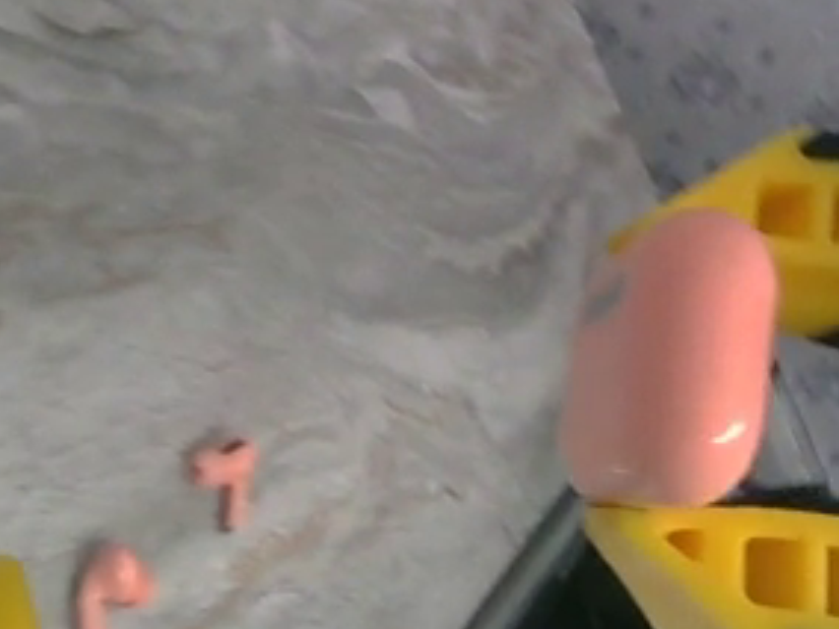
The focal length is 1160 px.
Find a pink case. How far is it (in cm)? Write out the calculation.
Pixel: (672, 361)
Endpoints: (651, 502), (693, 210)
Size in pixels = √((693 - 651)² + (502 - 210)²) = 295 px
True size ≈ 4.3 cm
Depth = focal length × true size / size in pixels = 1160 × 4.3 / 295 = 16.9 cm
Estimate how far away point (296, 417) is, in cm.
43.1
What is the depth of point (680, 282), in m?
0.166
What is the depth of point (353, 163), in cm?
50.2
